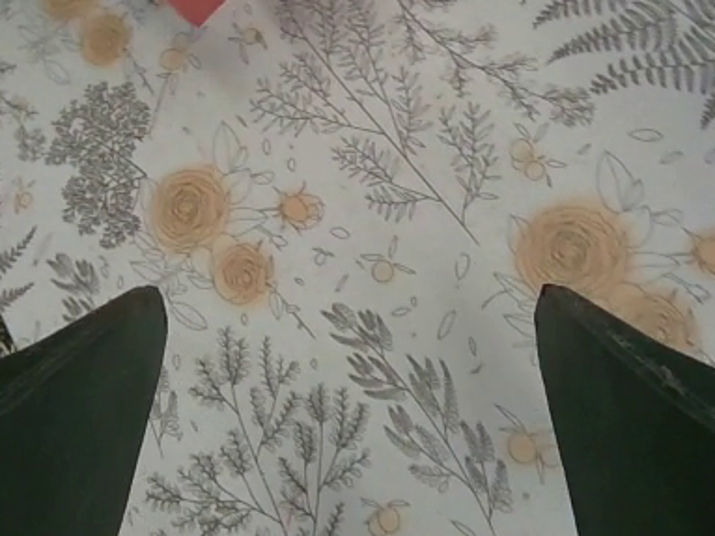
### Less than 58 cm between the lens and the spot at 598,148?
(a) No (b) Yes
b

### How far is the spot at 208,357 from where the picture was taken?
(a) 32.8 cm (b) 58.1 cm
a

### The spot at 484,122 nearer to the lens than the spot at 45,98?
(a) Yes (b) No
a

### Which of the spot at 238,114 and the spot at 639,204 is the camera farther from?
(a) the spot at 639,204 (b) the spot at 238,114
b

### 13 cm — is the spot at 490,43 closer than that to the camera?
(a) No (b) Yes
a

